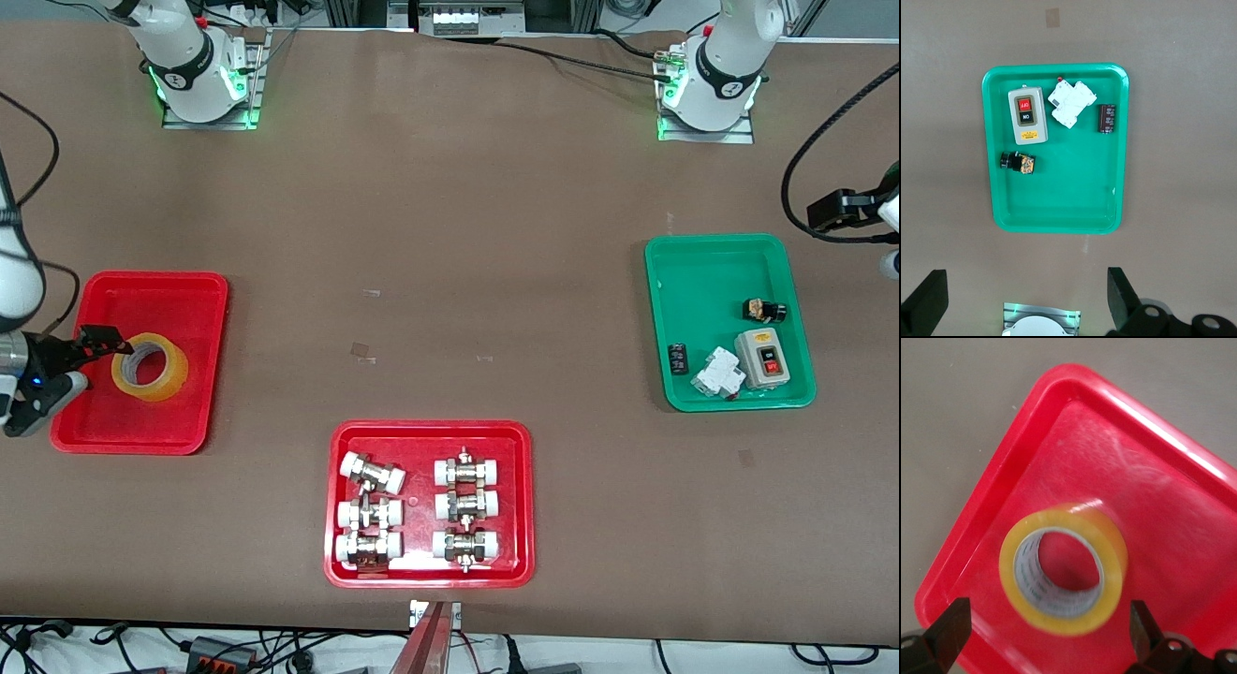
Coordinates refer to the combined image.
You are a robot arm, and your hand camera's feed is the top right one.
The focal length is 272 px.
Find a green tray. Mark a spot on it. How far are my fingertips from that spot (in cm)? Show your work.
Where the fingertips would meet: pixel (1028, 273), depth ≈ 16.4 cm
Green tray: pixel (1057, 203), depth ≈ 57.8 cm
Forward = object depth − fingertip depth = 57.8 − 16.4 = 41.4 cm
Right of the fingertips ≈ 3.5 cm
Down from the fingertips ≈ 0.6 cm
Distance = √(forward² + right² + down²) = √(41.4² + 3.5² + 0.6²) = 41.6 cm
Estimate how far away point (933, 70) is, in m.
0.519
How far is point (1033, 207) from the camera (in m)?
0.586
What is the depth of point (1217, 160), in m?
0.521
